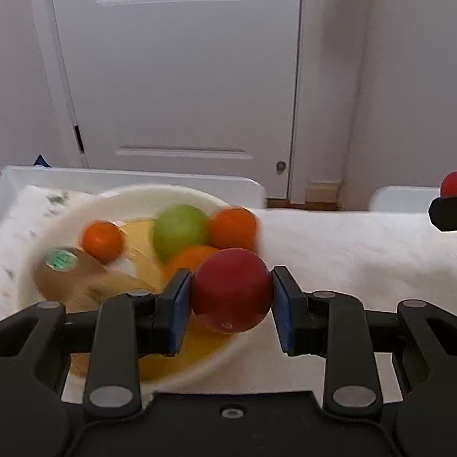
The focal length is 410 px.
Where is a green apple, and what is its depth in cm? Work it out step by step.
Position in the image: (179, 230)
Edges: (151, 242), (208, 216)
Size in the image = sqrt((208 - 151)**2 + (242 - 216)**2) = 63 px
True size ~ 4.8 cm
Distance = focal length * true size / size in the image = 410 * 4.8 / 63 = 31.2 cm
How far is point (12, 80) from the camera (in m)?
1.06
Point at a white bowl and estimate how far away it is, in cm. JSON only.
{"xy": [57, 227], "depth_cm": 33.4}
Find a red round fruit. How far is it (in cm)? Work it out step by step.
Position in the image: (232, 288)
Edges: (232, 248), (232, 334)
Size in the image = 334 - 248 = 86 px
True size ~ 3.0 cm
Distance = focal length * true size / size in the image = 410 * 3.0 / 86 = 14.3 cm
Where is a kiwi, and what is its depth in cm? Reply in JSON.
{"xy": [68, 269], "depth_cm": 28.2}
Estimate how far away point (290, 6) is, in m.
1.07
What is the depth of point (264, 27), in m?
1.12
